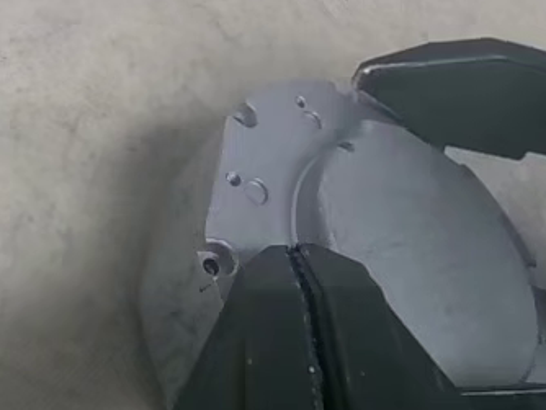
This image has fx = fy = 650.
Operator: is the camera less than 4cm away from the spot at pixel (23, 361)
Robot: no
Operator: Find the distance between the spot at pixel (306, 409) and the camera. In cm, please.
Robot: 6.2cm
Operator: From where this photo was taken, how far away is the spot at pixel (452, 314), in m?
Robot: 0.123m
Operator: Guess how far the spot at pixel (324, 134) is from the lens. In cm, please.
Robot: 13.3cm
